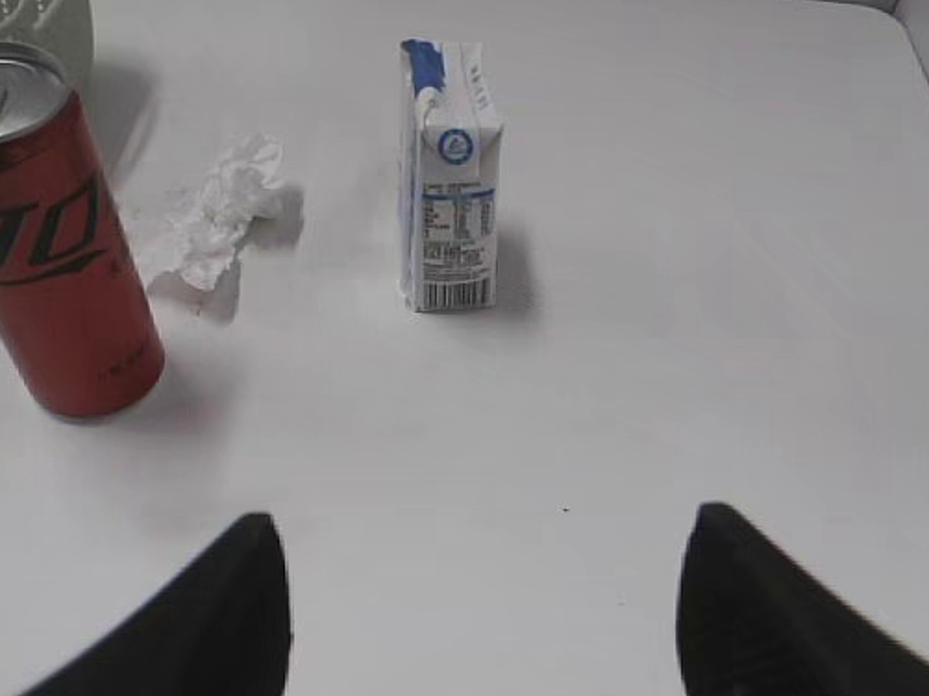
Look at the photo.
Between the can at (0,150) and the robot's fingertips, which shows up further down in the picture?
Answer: The robot's fingertips
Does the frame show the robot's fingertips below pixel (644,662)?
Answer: No
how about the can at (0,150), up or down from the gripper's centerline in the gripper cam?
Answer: Up
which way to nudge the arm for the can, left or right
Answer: Left
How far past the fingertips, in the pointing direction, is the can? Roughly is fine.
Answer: 0.18 meters
